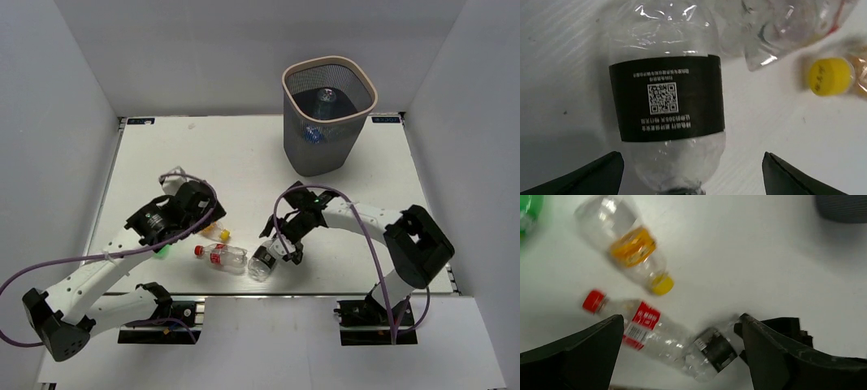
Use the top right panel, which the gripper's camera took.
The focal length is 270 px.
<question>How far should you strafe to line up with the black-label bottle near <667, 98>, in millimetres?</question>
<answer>11 millimetres to the left, more or less.</answer>
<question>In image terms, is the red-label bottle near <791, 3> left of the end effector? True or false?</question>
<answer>false</answer>
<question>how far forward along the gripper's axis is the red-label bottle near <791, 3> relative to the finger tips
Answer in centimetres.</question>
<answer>6.7 centimetres in the pointing direction.</answer>
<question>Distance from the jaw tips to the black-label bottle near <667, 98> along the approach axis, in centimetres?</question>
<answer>The black-label bottle near <667, 98>: 1.4 centimetres.</answer>
